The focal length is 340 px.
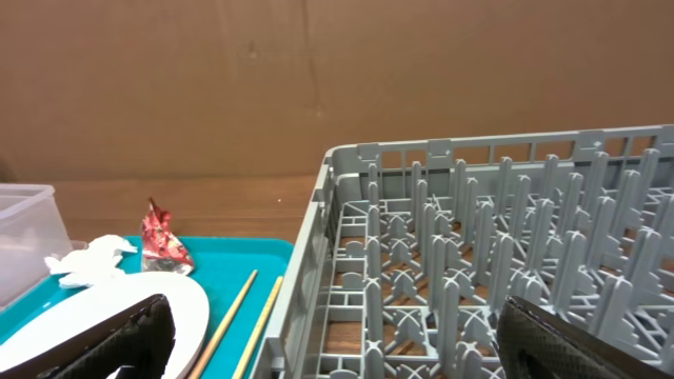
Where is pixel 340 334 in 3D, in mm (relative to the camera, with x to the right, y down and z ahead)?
(6, 135, 314)

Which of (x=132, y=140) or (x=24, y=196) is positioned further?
(x=132, y=140)

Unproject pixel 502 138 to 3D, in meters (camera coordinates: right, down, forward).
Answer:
(0.220, -0.065, 0.442)

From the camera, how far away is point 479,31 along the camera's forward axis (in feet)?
1.661

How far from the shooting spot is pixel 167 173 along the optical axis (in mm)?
716

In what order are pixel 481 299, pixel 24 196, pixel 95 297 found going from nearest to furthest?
pixel 481 299 → pixel 95 297 → pixel 24 196

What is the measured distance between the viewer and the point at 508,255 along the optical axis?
26.9 centimetres

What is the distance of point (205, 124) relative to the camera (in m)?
0.647

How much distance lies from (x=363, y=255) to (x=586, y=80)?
1.452 feet

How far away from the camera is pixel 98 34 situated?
23.94 inches

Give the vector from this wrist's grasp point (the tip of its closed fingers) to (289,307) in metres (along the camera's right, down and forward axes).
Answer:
(-0.028, 0.041, 0.122)

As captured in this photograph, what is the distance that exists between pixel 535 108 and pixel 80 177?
0.932 m

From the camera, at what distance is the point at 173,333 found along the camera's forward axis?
0.097 meters

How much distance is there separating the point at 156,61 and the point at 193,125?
0.127 metres

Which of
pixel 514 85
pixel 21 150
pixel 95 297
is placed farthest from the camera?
pixel 21 150

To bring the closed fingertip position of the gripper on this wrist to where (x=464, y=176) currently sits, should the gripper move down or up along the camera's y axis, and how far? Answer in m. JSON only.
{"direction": "up", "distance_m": 0.050}

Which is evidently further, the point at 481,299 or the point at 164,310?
the point at 481,299

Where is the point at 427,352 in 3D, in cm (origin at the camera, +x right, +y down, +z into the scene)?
(7.5, 13.1, 27.2)

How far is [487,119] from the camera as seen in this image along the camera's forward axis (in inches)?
22.06

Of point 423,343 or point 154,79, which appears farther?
point 154,79

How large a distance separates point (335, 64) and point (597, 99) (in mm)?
413

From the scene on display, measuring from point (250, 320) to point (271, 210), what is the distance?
22.9 centimetres

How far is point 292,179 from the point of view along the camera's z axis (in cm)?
64.5

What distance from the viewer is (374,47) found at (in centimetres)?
53.9

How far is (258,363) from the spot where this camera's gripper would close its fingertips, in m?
0.117

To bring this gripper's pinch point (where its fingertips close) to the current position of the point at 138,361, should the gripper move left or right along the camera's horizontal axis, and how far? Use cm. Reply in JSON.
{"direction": "left", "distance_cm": 4.6}

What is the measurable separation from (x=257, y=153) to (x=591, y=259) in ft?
1.745
